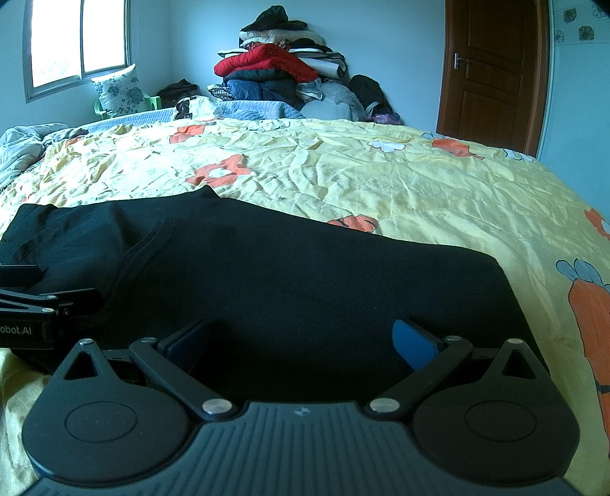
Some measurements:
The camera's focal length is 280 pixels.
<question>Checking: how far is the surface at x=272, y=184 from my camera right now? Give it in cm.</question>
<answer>around 31.7 centimeters</answer>
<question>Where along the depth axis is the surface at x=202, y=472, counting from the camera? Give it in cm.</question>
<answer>around 3.6 centimeters</answer>
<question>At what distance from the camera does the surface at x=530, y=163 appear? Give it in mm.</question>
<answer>around 422 millimeters</answer>
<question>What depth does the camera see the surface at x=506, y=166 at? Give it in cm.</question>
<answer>around 37.9 centimeters</answer>
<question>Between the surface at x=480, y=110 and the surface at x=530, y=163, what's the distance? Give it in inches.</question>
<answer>around 74.3 inches</answer>
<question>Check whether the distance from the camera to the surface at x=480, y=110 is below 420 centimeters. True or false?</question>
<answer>true</answer>
